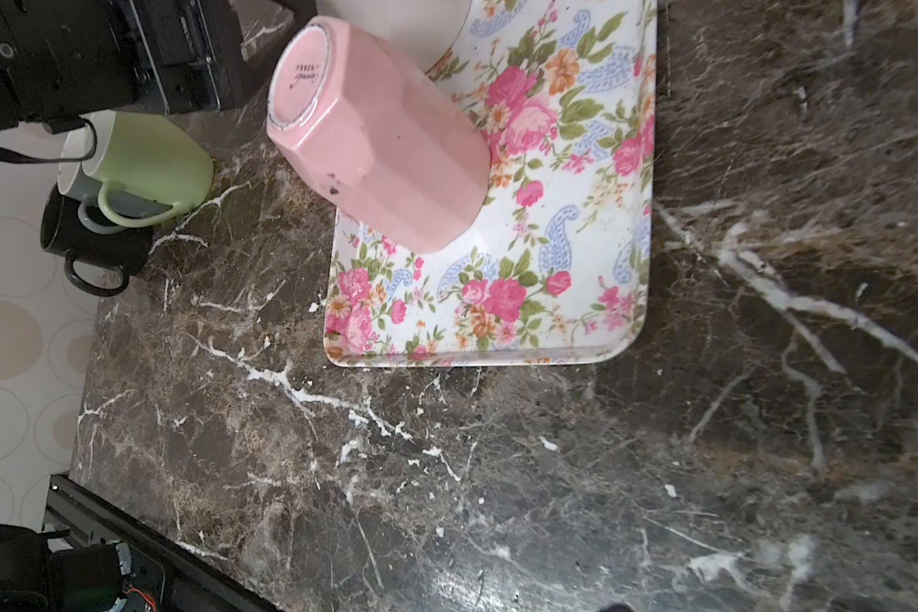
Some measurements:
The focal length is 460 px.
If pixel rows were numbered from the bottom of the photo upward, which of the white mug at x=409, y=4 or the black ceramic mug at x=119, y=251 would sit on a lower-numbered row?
the black ceramic mug

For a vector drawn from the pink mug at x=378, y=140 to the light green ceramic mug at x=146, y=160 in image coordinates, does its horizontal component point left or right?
left

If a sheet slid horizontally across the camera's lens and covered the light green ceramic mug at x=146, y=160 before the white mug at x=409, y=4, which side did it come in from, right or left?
left

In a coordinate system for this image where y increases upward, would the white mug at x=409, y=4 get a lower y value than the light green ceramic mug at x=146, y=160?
no

